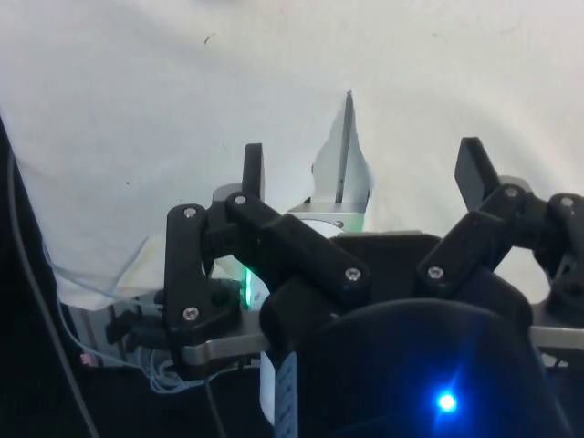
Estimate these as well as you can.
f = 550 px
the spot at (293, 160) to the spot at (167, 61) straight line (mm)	178
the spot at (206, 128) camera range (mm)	625
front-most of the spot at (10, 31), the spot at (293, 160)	spot at (10, 31)
